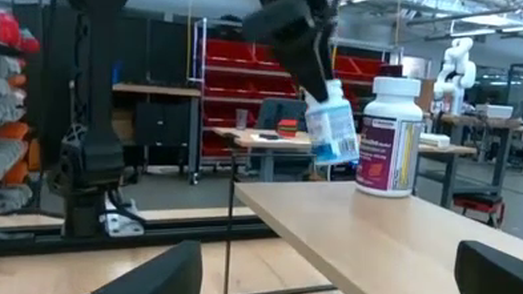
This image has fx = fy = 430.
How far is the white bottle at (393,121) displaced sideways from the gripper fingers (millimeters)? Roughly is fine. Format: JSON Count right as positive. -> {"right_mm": 104}
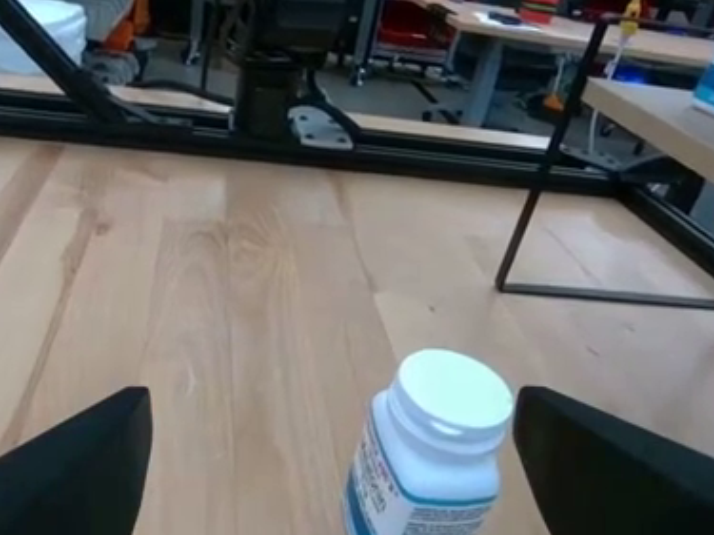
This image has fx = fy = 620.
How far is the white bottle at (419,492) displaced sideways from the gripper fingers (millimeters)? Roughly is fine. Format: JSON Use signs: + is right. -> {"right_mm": 37}
